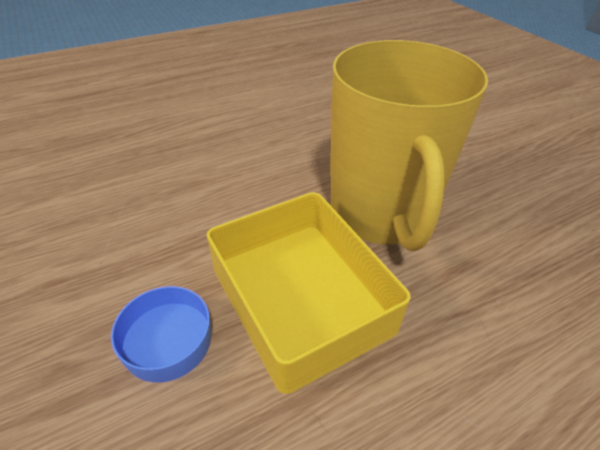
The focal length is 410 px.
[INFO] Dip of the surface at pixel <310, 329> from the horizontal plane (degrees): 0 deg
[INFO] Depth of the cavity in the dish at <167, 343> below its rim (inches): 0.6 inches
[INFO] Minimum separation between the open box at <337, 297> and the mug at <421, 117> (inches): 0.6 inches
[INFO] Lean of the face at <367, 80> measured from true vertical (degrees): 2 deg
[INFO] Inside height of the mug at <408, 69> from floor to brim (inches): 4.4 inches
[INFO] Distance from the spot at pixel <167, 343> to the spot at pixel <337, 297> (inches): 4.3 inches
